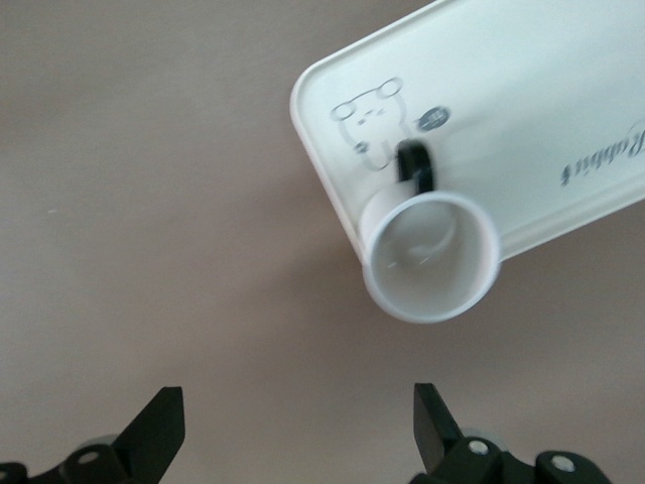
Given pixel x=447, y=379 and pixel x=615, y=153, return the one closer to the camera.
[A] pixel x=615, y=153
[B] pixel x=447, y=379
A

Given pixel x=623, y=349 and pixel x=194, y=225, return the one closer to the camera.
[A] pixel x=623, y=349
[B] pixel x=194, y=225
B

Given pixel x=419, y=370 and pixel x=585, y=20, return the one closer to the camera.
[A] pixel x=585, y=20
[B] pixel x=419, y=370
A

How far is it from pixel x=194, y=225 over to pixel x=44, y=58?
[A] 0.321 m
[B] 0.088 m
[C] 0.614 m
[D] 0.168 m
D

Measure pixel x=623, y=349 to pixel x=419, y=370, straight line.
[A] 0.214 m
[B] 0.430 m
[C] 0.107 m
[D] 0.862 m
A

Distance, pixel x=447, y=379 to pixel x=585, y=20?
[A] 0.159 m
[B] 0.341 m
B

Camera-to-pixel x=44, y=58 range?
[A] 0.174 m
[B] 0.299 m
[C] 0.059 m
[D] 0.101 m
B

